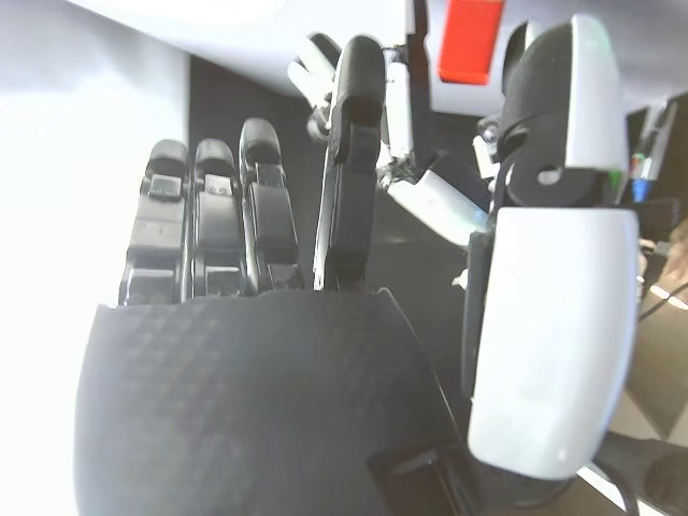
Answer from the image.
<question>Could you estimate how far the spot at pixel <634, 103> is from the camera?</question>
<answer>38.7 centimetres, roughly.</answer>
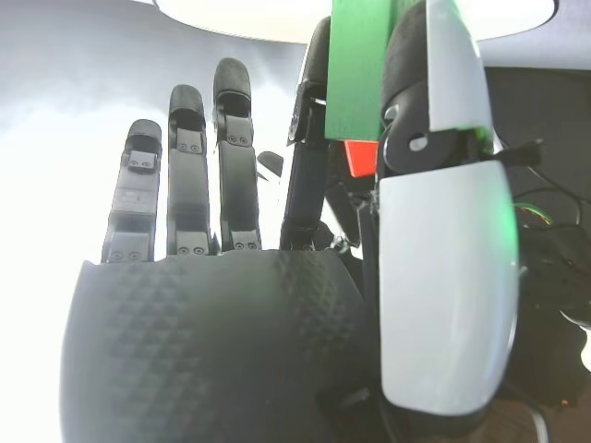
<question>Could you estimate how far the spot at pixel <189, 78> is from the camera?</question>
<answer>36.0 centimetres, roughly.</answer>
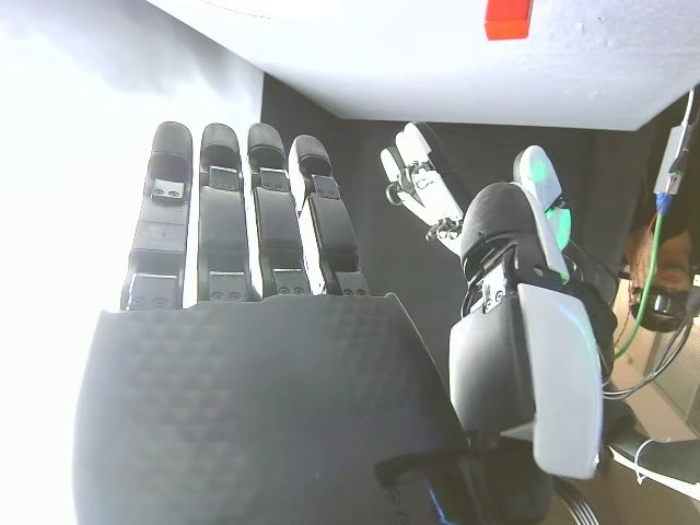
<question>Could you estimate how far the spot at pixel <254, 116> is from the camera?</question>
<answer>57.9 centimetres, roughly.</answer>
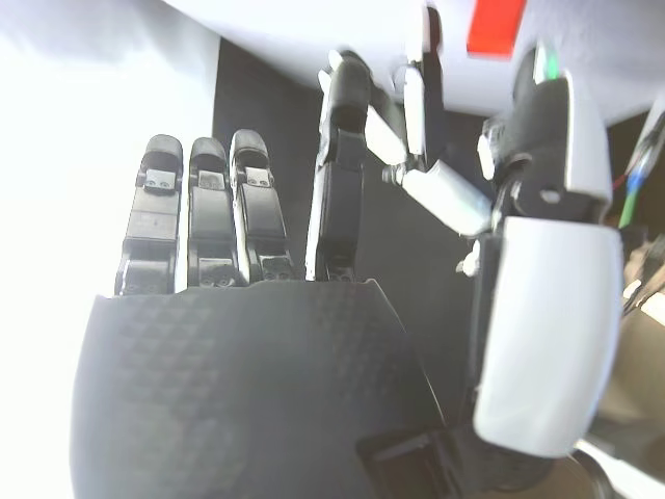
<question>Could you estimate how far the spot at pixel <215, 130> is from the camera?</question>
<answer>51.7 centimetres, roughly.</answer>
